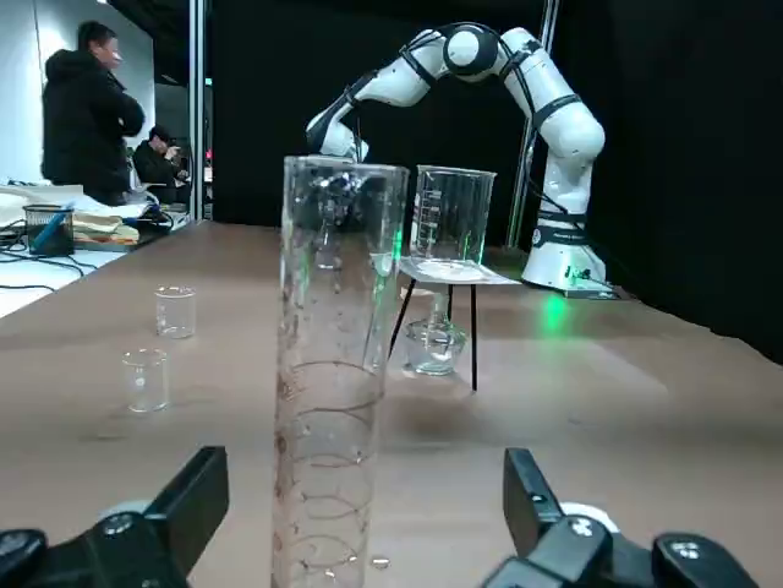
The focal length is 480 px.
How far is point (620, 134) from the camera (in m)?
1.234
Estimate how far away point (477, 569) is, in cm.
30.2
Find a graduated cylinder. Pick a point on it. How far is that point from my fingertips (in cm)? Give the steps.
Where the fingertips would meet: pixel (368, 455), depth ≈ 15.6 cm
Graduated cylinder: pixel (338, 369), depth ≈ 12.6 cm
Forward = object depth - fingertip depth = 12.6 - 15.6 = -3.0 cm
Right of the fingertips ≈ -0.6 cm
Down from the fingertips ≈ -3.2 cm
Total distance = sqrt(forward^2 + right^2 + down^2) = sqrt((-3.0)^2 + (-0.6)^2 + (-3.2)^2) = 4.4 cm
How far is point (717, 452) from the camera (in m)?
0.472
